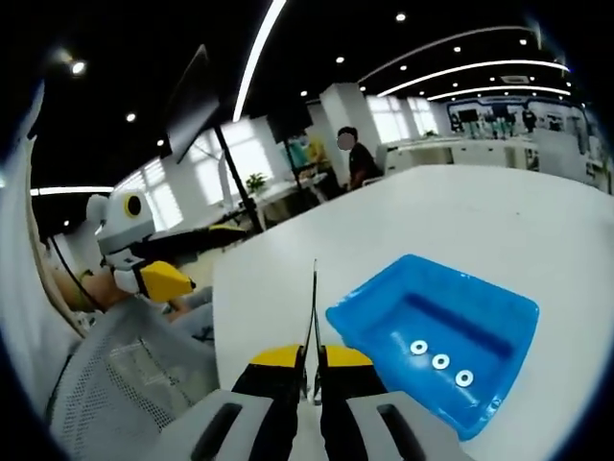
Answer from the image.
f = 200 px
Query: What's the distance from my viewpoint to the surface at (365, 81)?
1: 338.8 centimetres 2: 177.9 centimetres
Result: 1
Query: What distance separates the surface at (285, 188) from the camera?
1: 206.0 centimetres 2: 119.1 centimetres
Result: 1
Query: How far would I have to move to get from the surface at (188, 381) to the surface at (348, 335) in a straight line?
1: 19.7 centimetres 2: 10.1 centimetres
Result: 1
Query: is the surface at (255, 341) further away than 12 centimetres from cam
1: No 2: Yes
Result: 2
